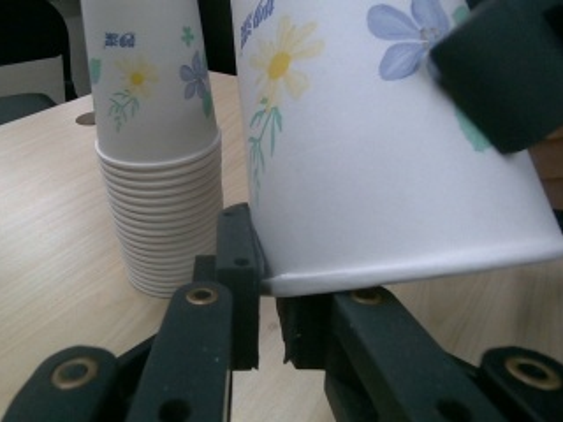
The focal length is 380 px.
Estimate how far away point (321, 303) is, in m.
0.080
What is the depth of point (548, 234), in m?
0.070
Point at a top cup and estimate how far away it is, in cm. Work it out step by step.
Pixel: (155, 127)
Endpoints: (93, 85), (206, 70)
Span in pixels = √((206 − 93)² + (85 − 70)²) = 114 px
Real span ≈ 5.6 cm
Depth = focal length × real span ÷ span in pixels = 380 × 5.6 ÷ 114 = 18.7 cm
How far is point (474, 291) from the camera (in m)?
0.255
